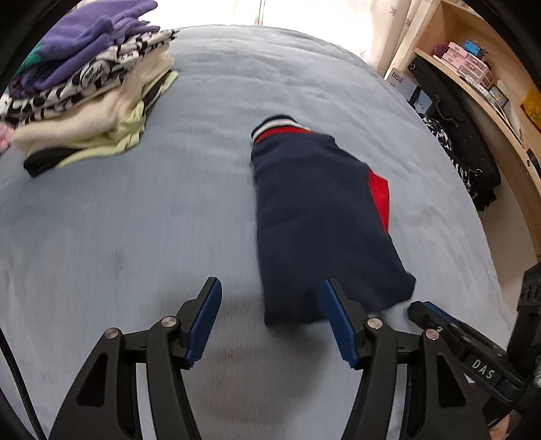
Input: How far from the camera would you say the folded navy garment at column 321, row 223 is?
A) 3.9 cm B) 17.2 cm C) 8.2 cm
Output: B) 17.2 cm
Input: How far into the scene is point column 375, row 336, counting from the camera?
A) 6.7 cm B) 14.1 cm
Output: A) 6.7 cm
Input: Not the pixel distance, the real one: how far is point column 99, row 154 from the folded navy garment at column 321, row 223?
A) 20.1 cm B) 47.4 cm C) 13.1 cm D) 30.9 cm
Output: D) 30.9 cm
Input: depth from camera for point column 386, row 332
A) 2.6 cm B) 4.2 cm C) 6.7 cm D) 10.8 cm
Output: C) 6.7 cm
